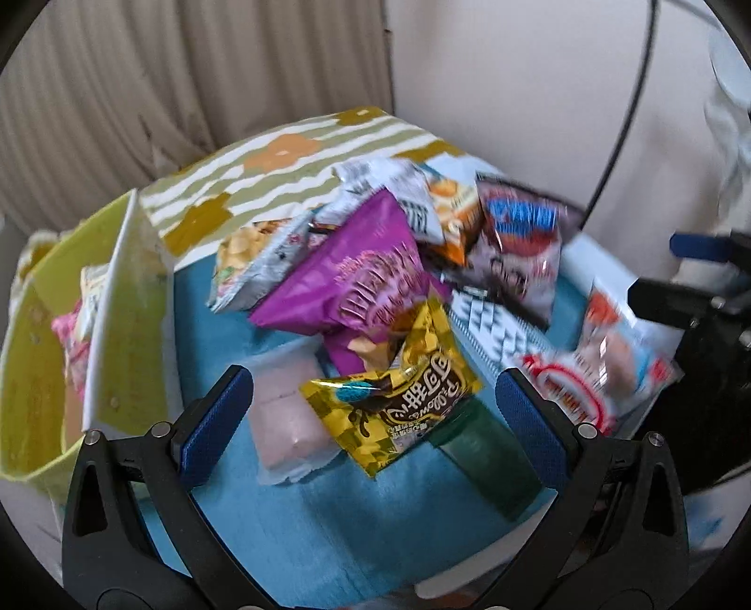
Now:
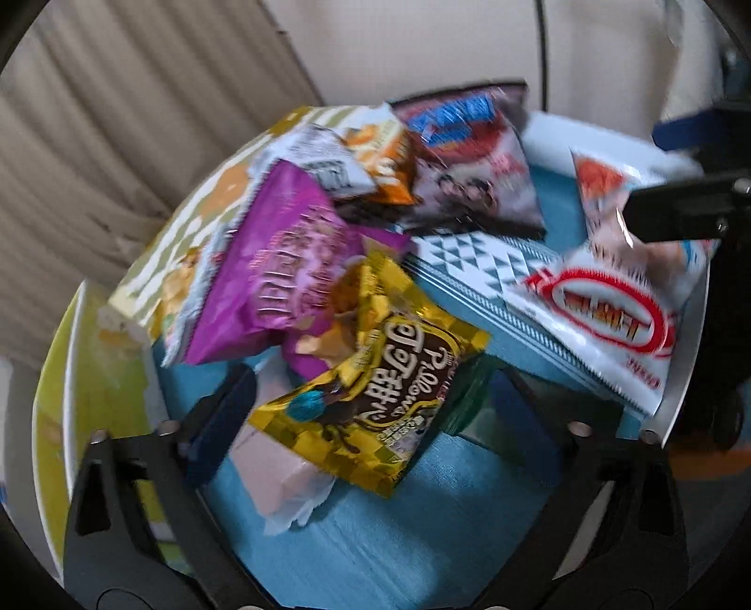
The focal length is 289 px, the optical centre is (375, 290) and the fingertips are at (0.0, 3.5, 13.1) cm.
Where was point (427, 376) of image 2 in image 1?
[441, 399]
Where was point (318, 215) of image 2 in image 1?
[407, 254]
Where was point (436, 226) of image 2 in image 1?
[471, 287]
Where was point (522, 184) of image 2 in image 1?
[548, 287]
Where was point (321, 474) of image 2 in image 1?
[333, 444]
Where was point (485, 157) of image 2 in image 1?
[532, 257]
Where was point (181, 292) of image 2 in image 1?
[247, 251]
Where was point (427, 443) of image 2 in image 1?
[413, 446]
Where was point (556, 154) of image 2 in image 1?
[581, 274]
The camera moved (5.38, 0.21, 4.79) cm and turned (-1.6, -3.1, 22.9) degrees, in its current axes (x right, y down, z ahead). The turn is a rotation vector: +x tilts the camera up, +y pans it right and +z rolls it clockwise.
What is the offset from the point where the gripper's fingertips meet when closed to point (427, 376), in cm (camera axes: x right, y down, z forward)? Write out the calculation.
Same point in image 1: (441, 399)
Lens distortion: too large to triangulate
Estimated depth ≈ 13.5 cm
Right of the camera ≈ 2.5 cm
Down from the camera ≈ 4.2 cm
Offset = (right, down, depth) − fingertips = (2.5, 4.2, 13.5) − (0.0, 3.5, 13.1) = (2.5, 0.7, 0.4) cm
Between the fingers? maybe
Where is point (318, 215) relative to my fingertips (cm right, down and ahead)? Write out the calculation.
Same point in image 1: (407, 254)
Lens distortion: small
Corrected for the turn = (407, 254) rotated by (1.6, 3.1, -22.9) degrees = (404, 233)
Shift in x = 404 − 318 = 86 px
Pixels from centre = 404 − 375 = 29 px
Depth = (focal length × move right − pixels from centre × move ahead) / shift = (289 × 5.38 − 29 × 4.79) / 86 = (1554.82 − 138.91) / 86 = 1415.91 / 86 = 16.5 cm
Right of the camera ≈ -3.4 cm
Down from the camera ≈ -4.4 cm
Offset = (right, down, depth) − fingertips = (-3.4, -4.4, 16.5) − (0.0, 3.5, 13.1) = (-3.4, -7.9, 3.4) cm
Between the fingers? no
